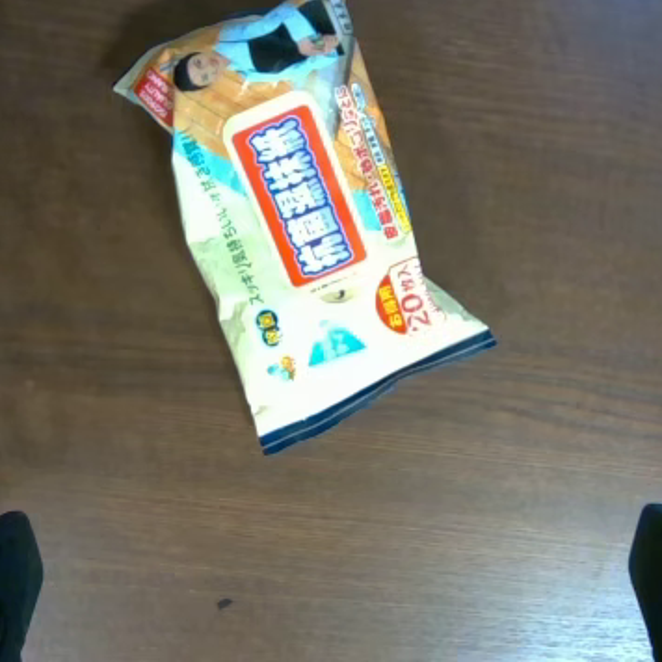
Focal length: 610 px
Query: What's the remaining forward stroke to the yellow wet-wipe pack @ column 335, row 318?
Result: It's 0.218 m.
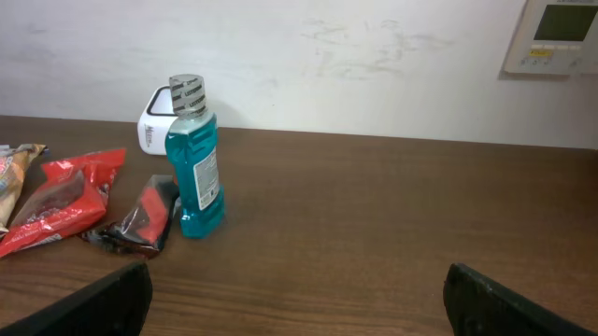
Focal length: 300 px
Query: What's the remaining forward stroke to the bottle @ column 192, row 136?
Result: It's 0.200 m.
